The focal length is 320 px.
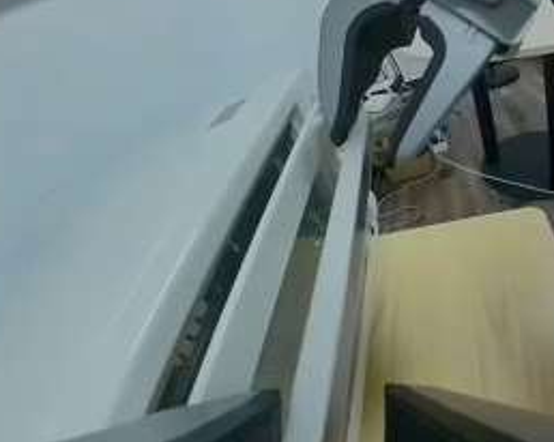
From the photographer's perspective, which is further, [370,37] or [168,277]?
[370,37]

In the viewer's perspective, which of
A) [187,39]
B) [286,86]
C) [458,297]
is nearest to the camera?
[286,86]

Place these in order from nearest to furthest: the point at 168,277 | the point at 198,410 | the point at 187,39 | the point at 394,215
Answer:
the point at 198,410, the point at 168,277, the point at 187,39, the point at 394,215

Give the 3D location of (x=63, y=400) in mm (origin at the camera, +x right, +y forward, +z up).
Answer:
(-96, 121, -77)

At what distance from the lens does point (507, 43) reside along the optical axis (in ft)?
0.45

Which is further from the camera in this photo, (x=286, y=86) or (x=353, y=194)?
(x=286, y=86)

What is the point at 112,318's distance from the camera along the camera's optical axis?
138 mm

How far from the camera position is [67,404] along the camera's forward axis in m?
0.12

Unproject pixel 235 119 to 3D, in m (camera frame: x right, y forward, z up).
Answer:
(-0.037, 0.279, 0.089)

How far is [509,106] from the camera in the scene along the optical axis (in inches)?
67.10

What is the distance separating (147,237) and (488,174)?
166.3 centimetres

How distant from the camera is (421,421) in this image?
7.1 cm

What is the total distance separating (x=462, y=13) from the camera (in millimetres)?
145

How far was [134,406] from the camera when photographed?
0.372 ft

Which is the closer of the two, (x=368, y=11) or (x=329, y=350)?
(x=329, y=350)

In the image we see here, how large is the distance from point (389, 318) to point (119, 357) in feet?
1.06

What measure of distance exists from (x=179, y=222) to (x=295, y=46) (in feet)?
4.46

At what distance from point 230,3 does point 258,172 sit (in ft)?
3.29

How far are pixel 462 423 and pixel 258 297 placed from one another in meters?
0.09

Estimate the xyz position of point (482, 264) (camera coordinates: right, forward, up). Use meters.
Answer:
(0.251, 0.347, -0.053)

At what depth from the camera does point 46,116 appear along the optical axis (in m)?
0.45

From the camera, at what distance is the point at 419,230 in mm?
442

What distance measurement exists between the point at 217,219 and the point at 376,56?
0.521 ft
